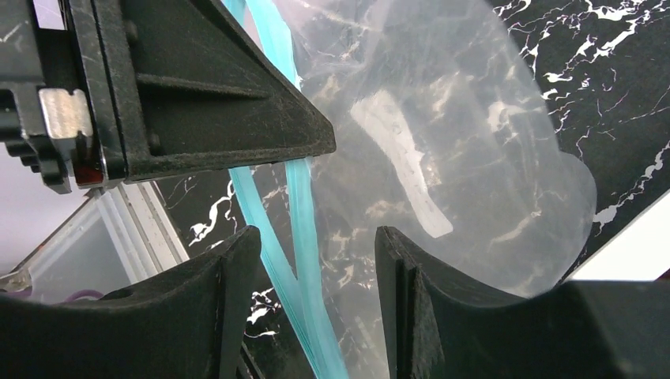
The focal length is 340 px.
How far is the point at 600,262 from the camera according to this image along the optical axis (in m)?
0.162

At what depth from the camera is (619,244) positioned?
16.1cm

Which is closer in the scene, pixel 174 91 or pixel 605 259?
pixel 174 91

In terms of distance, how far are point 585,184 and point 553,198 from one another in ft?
0.094

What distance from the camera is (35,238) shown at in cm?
49.9

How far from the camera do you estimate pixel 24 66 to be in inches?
2.76

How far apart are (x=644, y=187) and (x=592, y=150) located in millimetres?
48

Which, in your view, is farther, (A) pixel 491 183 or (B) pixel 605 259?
(A) pixel 491 183

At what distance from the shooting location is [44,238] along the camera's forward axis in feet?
1.673

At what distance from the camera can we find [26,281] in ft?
1.632

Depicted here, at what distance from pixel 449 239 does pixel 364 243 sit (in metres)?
0.083

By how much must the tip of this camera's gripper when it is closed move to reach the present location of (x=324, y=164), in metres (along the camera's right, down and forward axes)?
(-0.004, -0.049, 0.232)

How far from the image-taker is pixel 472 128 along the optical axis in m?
0.339

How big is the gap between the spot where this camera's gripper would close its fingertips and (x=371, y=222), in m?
0.209

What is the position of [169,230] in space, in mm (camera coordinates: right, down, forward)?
(-213, 49, 439)

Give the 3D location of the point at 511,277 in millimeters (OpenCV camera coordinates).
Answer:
(156, 75, 301)

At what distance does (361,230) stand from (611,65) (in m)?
0.280

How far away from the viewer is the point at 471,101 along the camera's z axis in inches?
13.60

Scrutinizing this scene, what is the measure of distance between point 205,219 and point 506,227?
33.6 centimetres

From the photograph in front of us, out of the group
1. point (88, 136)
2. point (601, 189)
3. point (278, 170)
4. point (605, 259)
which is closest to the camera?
point (88, 136)

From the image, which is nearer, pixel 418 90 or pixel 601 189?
pixel 601 189

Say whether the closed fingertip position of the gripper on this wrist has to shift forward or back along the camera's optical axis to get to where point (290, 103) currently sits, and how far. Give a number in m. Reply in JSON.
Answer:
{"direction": "back", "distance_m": 0.019}

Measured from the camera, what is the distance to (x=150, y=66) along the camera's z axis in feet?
0.314

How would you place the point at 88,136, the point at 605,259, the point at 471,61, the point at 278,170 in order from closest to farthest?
the point at 88,136 < the point at 605,259 < the point at 471,61 < the point at 278,170

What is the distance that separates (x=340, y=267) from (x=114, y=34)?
11.80 inches

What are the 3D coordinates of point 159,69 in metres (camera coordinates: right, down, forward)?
(-0.050, -0.036, 0.098)

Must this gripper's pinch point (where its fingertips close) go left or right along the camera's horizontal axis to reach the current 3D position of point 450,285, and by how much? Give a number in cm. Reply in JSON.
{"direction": "right", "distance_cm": 3.5}
